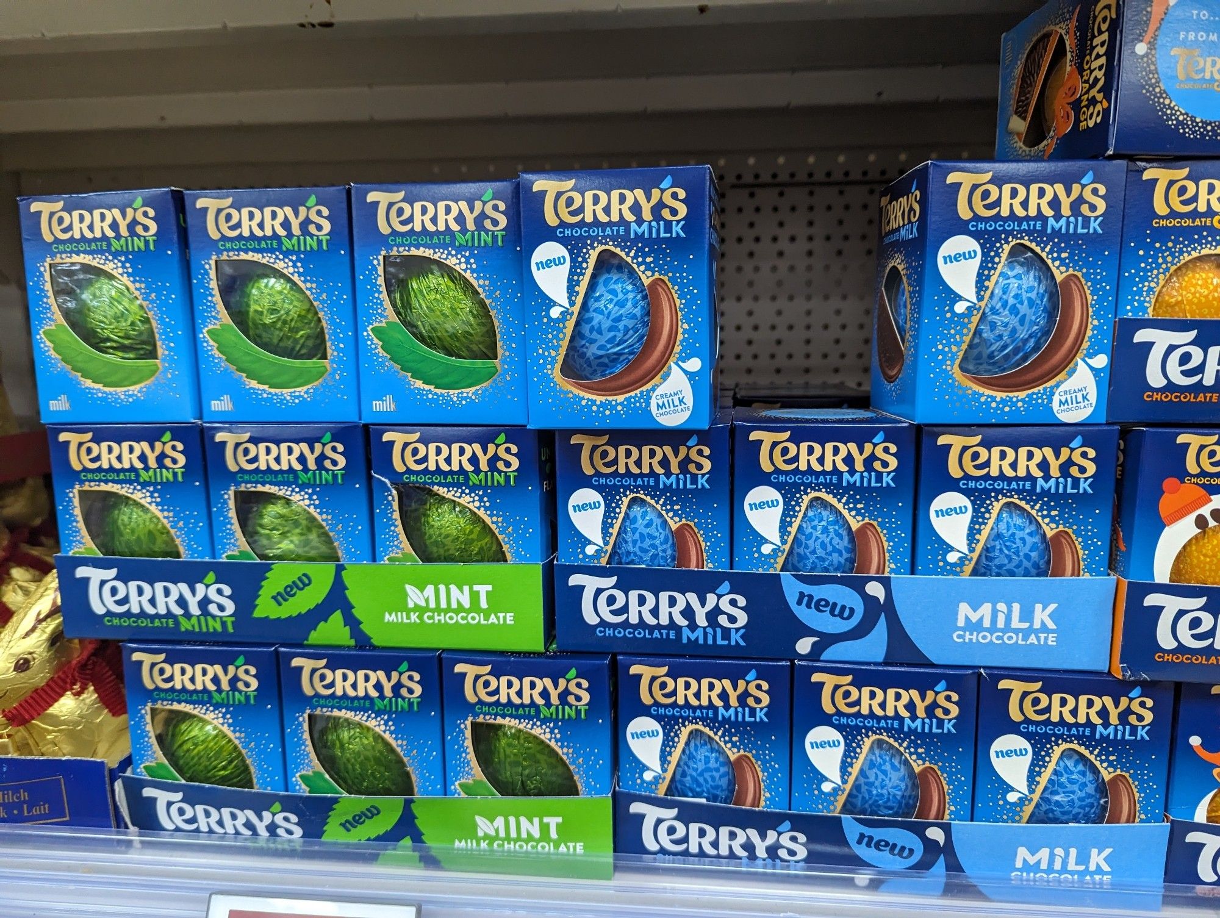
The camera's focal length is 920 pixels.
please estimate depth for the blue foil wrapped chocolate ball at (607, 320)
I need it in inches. 13.9 inches
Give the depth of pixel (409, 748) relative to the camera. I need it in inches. 15.8 inches
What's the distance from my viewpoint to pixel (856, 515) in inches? 14.6 inches
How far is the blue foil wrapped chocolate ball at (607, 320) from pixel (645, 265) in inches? 1.0 inches
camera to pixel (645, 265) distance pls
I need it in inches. 13.8 inches
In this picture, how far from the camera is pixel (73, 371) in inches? 15.3 inches
